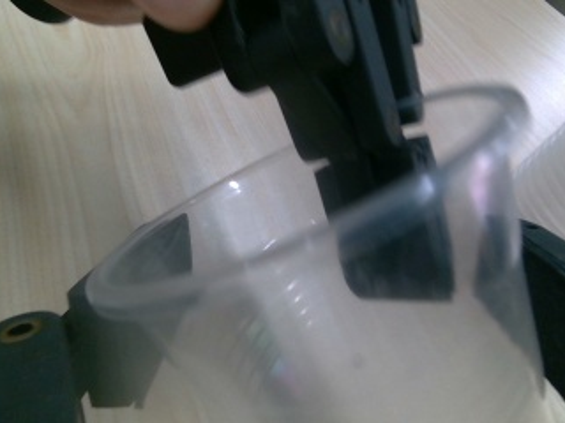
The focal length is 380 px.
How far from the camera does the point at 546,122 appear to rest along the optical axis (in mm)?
295

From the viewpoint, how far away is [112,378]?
72mm

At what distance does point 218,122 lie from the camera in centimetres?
22.1

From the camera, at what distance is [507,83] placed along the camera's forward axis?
31.5 centimetres

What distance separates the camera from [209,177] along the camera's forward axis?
19.7 centimetres

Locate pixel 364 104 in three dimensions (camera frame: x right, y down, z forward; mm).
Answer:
(15, -19, 68)

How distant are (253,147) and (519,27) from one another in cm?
35.8

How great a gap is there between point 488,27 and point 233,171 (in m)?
0.333

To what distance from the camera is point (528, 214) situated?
0.550 ft

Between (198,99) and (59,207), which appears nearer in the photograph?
(59,207)

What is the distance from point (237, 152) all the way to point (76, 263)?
0.095m

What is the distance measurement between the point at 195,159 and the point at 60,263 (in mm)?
78

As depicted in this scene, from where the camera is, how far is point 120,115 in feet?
0.686

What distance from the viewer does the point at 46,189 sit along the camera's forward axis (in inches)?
6.90

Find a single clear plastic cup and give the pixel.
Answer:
(299, 351)

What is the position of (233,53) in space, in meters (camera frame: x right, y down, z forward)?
(-0.008, -0.027, 0.065)

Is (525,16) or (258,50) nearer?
(258,50)

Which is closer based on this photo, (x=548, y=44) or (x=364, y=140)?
(x=364, y=140)
